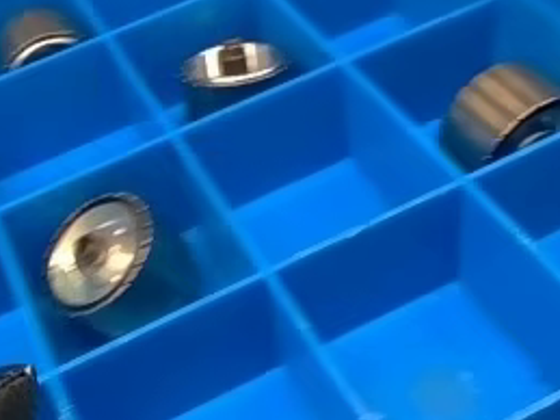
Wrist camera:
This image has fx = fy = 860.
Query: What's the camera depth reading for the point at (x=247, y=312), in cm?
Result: 19.8 centimeters.
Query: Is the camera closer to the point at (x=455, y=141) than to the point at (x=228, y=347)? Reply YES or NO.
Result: NO.
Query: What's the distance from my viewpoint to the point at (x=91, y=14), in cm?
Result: 28.2 centimeters.
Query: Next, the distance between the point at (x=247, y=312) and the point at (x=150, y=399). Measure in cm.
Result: 3.2 centimeters.
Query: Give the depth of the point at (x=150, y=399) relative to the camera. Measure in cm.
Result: 20.1 centimeters.
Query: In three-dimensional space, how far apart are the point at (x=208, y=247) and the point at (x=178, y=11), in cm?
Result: 8.4 centimeters.
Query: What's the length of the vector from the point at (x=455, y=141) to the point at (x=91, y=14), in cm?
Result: 12.7 centimeters.
